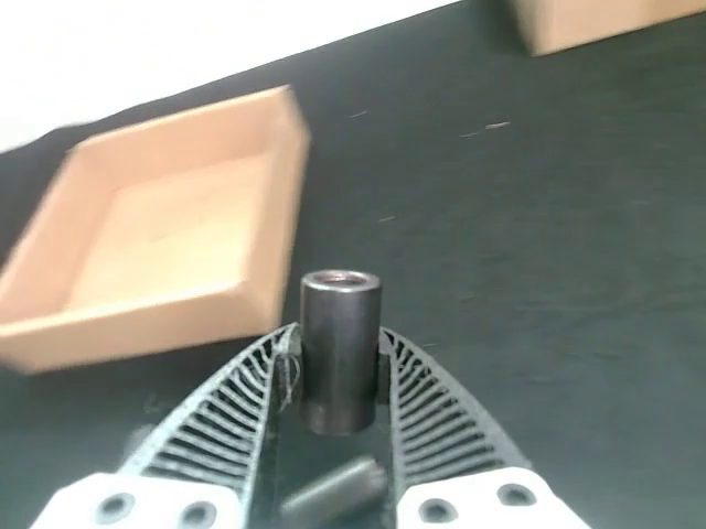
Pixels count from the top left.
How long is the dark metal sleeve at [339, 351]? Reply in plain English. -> My estimate is 0.040m.
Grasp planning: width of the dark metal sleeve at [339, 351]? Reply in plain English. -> Close to 0.019m.
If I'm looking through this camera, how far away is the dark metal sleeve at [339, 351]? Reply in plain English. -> Around 0.118m.
